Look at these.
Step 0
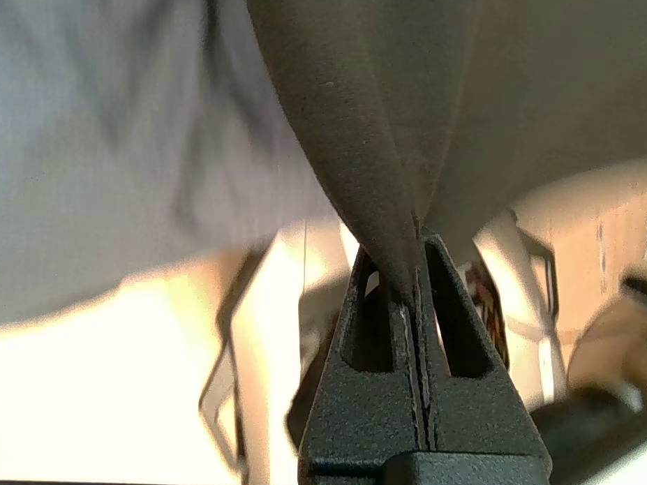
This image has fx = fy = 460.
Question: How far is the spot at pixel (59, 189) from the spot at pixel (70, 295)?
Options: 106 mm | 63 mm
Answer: 63 mm

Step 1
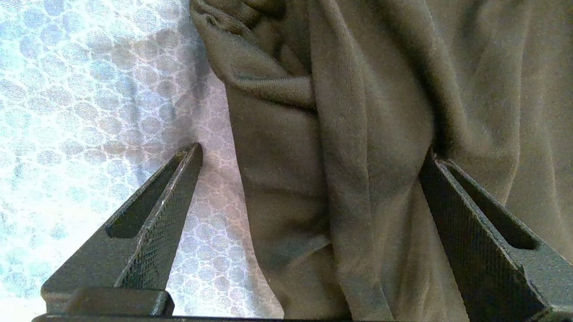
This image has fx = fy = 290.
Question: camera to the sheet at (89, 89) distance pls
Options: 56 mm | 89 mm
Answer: 89 mm

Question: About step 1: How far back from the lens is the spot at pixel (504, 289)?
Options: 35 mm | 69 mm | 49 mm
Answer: 69 mm

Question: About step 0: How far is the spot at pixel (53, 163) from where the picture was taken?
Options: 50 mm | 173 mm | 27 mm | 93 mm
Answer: 173 mm

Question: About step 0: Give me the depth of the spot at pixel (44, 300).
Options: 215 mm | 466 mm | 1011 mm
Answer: 215 mm

